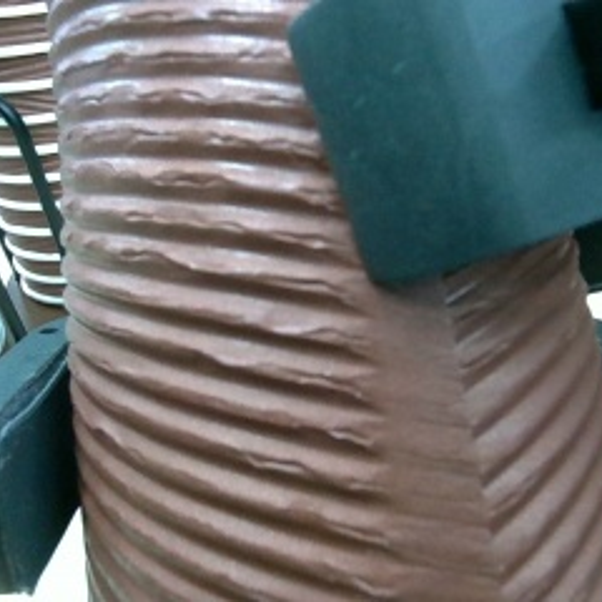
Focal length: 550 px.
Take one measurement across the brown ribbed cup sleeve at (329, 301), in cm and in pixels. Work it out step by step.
True span: about 6.2 cm
Edges: (72, 318), (583, 286)
Span in the image = sqrt((583 - 72)^2 + (318 - 286)^2) = 512 px
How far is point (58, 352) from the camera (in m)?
0.080
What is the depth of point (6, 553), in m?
0.067
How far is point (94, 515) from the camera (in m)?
0.067
